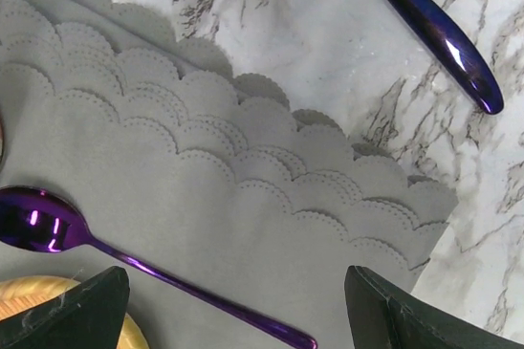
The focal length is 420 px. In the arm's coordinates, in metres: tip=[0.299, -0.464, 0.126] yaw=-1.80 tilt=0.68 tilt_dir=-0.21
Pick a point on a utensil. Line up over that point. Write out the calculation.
Utensil: pixel (435, 29)
Spot straight below the gripper: (246, 222)
Offset right in the picture ≈ 0.102 m
Offset up in the picture ≈ 0.106 m
Picture right, in the arm's axes = (cos(yaw), sin(yaw)) = (cos(-1.80), sin(-1.80)) = (-0.227, -0.974)
Picture up, in the arm's axes = (-sin(yaw), cos(yaw)) = (0.974, -0.227)
Move = offset right × picture right + offset up × picture up = 0.102 × (-0.227, -0.974) + 0.106 × (0.974, -0.227) = (0.080, -0.123) m
Target = tip + move = (0.299, -0.464) + (0.080, -0.123) = (0.379, -0.587) m
Distance to move = √(0.080² + (-0.123)²) = 0.147 m
Lined up to begin with (within 0.02 m)? 0.147 ≥ 0.02, so no
